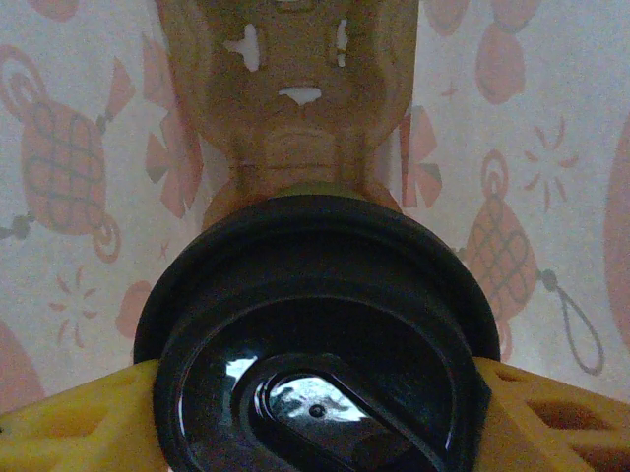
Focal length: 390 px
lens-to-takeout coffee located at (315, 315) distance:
7.5 centimeters.
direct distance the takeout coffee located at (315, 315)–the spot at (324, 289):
0.8 centimeters.
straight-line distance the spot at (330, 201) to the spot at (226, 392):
4.5 centimeters.
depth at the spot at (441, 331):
7.3 centimeters.
